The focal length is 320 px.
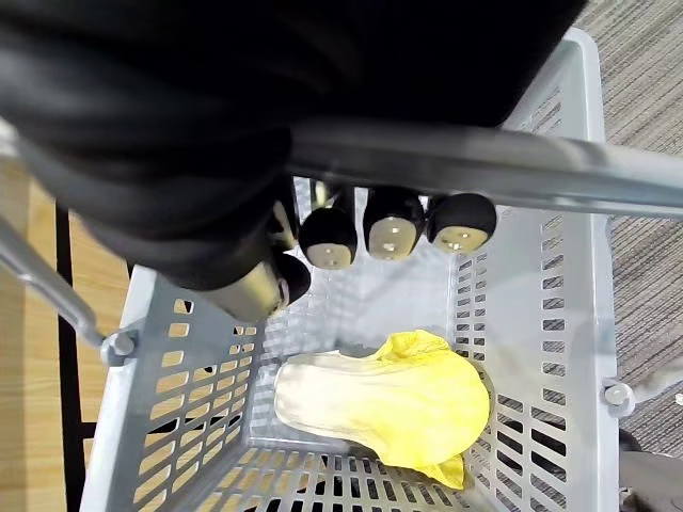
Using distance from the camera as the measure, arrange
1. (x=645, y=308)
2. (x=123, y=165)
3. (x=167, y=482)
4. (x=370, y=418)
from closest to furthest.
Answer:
1. (x=123, y=165)
2. (x=167, y=482)
3. (x=370, y=418)
4. (x=645, y=308)

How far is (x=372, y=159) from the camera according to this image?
0.221 feet

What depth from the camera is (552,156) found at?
68 millimetres

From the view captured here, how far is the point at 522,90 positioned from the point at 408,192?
0.029 metres

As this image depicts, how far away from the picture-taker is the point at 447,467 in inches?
10.30

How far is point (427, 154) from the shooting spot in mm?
66

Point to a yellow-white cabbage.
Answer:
(397, 403)

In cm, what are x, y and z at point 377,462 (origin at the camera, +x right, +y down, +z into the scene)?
(3.9, 17.0, 28.3)

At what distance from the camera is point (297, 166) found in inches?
2.71

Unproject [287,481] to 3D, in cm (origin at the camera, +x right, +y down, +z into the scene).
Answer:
(-3.5, 16.4, 24.9)

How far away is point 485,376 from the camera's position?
0.846ft

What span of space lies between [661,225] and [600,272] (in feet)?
1.845

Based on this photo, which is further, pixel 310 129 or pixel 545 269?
pixel 545 269

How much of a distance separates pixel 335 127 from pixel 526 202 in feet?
0.160

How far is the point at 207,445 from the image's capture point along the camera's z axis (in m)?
0.239

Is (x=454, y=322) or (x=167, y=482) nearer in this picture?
(x=167, y=482)

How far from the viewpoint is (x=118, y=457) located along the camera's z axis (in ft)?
0.492

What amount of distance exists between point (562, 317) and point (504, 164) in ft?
0.518
